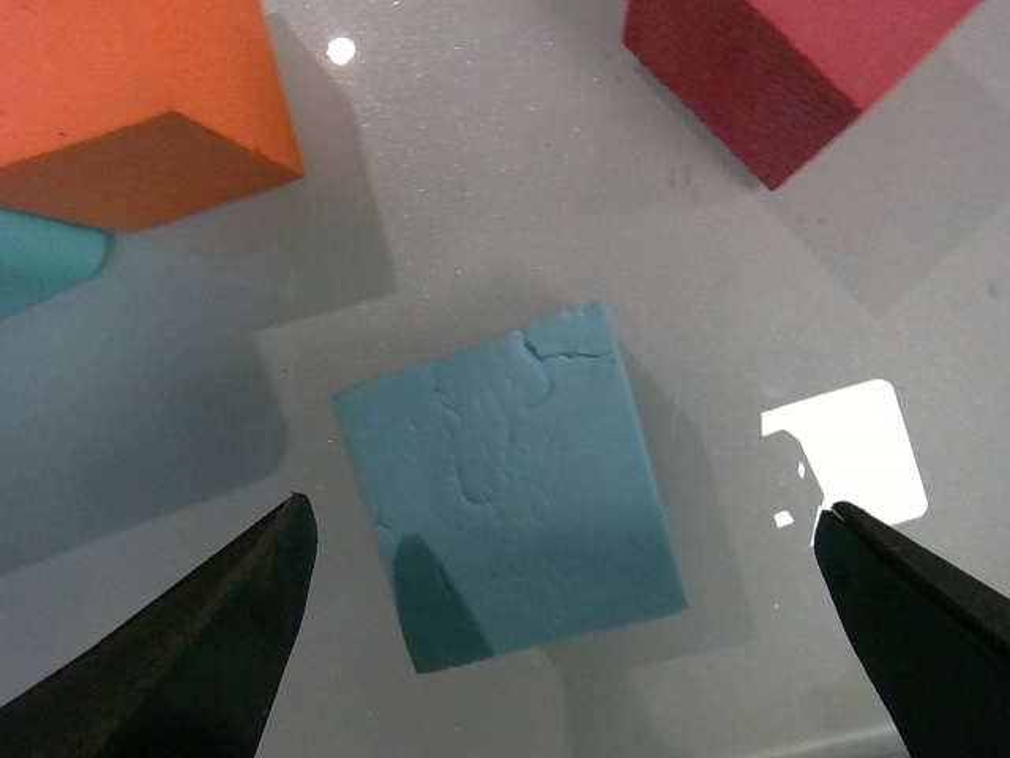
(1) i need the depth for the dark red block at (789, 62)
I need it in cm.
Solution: about 12.0 centimetres
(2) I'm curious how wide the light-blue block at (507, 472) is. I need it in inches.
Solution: about 2.2 inches
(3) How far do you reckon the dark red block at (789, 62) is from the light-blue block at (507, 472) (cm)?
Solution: about 9.6 centimetres
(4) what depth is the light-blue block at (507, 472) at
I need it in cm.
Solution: about 12.3 centimetres
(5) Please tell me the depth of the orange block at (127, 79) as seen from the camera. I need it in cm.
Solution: about 13.1 centimetres
